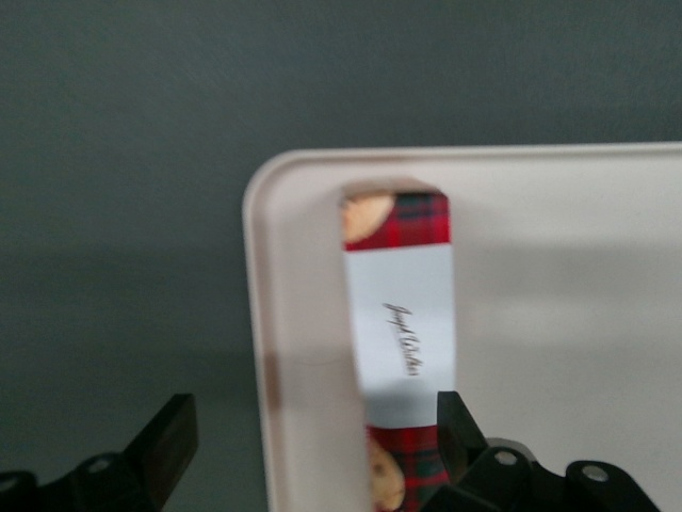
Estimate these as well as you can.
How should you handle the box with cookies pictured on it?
Grip it gently across its narrow sides so you don't crush the box or break anything fragile inside.

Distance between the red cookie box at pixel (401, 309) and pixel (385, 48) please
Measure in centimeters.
12.9

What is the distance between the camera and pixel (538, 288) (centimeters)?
23.1

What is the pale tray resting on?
The pale tray is resting on a dark grey-green surface.

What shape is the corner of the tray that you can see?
Rounded

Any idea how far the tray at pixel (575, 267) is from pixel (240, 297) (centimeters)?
18.9

